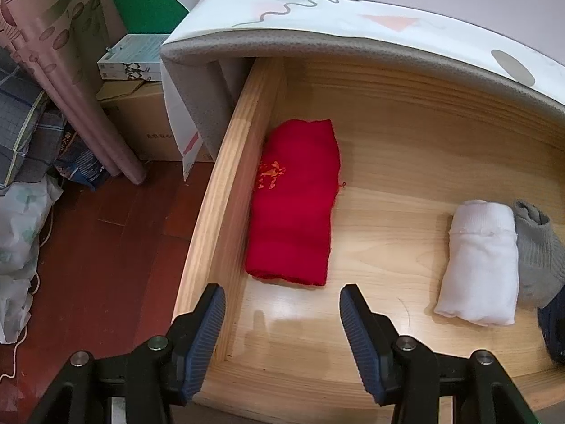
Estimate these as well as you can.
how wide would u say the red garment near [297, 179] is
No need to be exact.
A grasp on the red garment near [297, 179] requires a jaw opening of about 6 centimetres.
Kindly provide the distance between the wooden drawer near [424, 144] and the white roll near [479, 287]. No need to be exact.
Between the wooden drawer near [424, 144] and the white roll near [479, 287], the distance is 15 centimetres.
